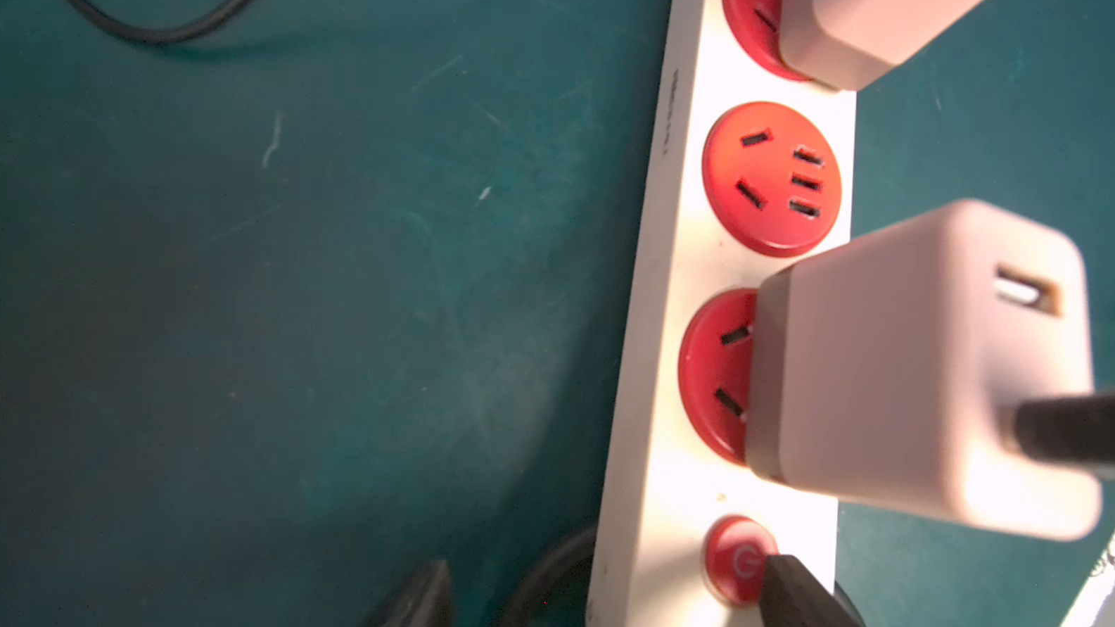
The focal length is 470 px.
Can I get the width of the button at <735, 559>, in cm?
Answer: I'd say 1.3cm.
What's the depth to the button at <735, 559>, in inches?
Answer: Somewhere near 3.6in.
